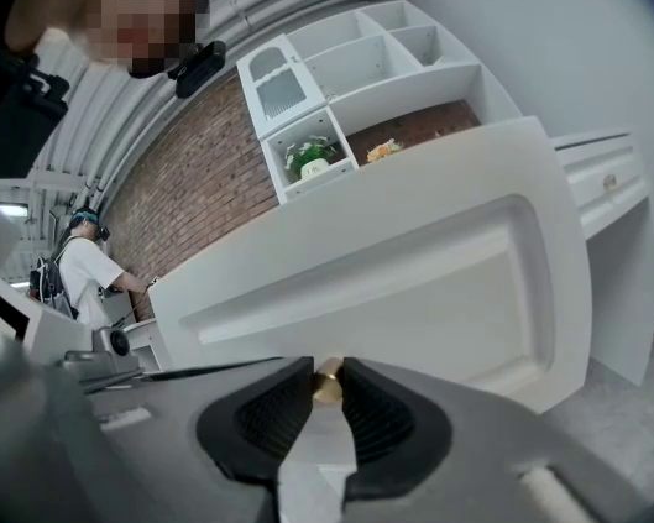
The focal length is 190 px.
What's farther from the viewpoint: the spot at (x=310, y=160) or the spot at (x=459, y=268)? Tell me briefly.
The spot at (x=310, y=160), it's more distant.

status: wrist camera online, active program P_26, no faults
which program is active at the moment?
program P_26

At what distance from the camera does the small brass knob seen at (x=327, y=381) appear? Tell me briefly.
The small brass knob seen at (x=327, y=381) sits about 92 millimetres away.

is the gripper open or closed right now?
it's closed around a small brass-coloured object.

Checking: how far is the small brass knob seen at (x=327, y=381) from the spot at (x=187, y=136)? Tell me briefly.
~1934 millimetres

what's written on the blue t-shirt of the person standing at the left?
the person at the left is wearing a white t-shirt, not a blue one.

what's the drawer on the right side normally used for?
storing small things

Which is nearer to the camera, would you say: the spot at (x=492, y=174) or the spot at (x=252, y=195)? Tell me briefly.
Pretty sure it's the spot at (x=492, y=174).

